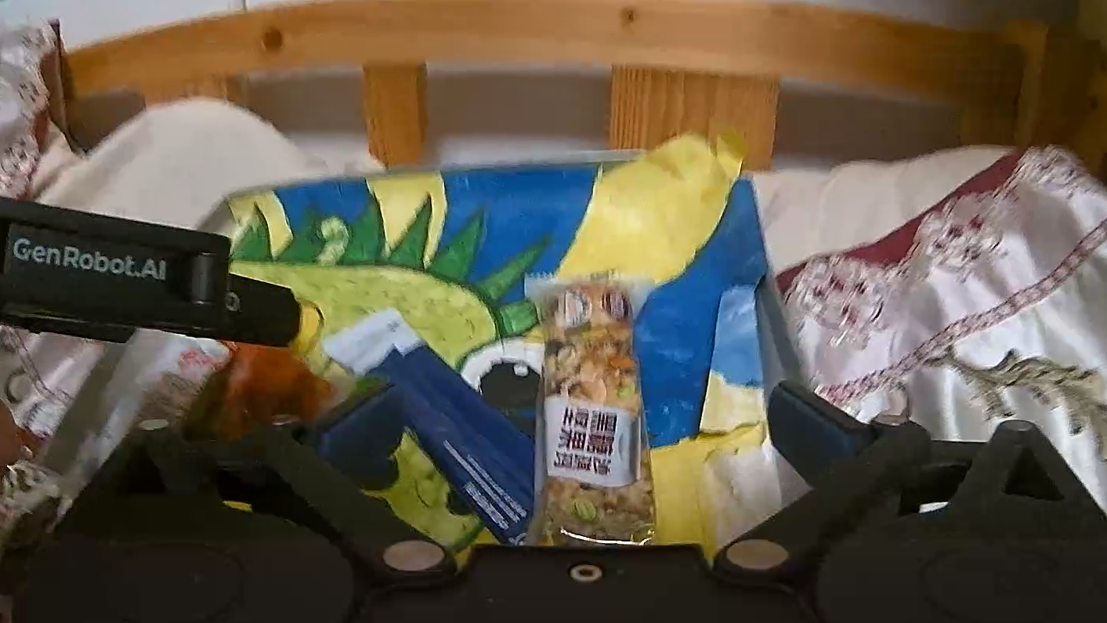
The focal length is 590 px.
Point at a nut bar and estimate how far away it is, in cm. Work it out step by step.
Pixel: (596, 411)
Edge pixels: (541, 412), (642, 412)
Size in pixels = 642 − 541 = 101 px
Real size ≈ 3.5 cm
Distance = focal length × real size ÷ size in pixels = 590 × 3.5 ÷ 101 = 20.4 cm
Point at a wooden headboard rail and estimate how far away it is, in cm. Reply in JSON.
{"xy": [580, 27], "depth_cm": 37.8}
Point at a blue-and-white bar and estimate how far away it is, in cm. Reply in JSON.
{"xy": [455, 427], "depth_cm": 22.8}
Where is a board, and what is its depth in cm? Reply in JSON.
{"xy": [690, 333], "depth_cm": 26.7}
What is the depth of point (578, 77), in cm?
41.3
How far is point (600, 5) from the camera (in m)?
0.37
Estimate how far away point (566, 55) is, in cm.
38.6
